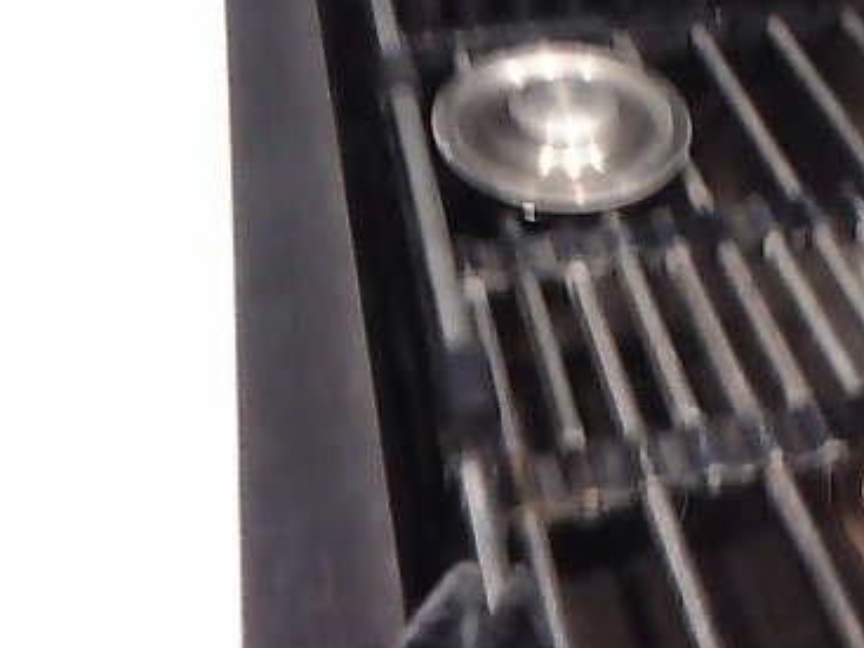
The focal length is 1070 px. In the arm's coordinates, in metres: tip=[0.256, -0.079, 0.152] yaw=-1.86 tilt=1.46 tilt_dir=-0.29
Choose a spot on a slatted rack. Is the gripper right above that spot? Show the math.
Slatted rack: at (803, 328)
Where the gripper would land: below the image
Gap right in the image ~ 0.071 m
Gap up in the image ~ 0.180 m
Image right, in the arm's axes = (cos(yaw), sin(yaw)) = (cos(-1.86), sin(-1.86)) = (-0.285, -0.958)
Image up, in the arm's axes = (-sin(yaw), cos(yaw)) = (0.958, -0.285)
Move = gap right * image right + gap up * image up = 0.071 * (-0.285, -0.958) + 0.180 * (0.958, -0.285) = (0.152, -0.119) m
Target = tip + move = (0.256, -0.079) + (0.152, -0.119) = (0.408, -0.198) m
Length of the move = sqrt(0.152**2 + (-0.119)**2) = 0.193 m
Lined up (within 0.02 m)? 0.193 >= 0.02, so no
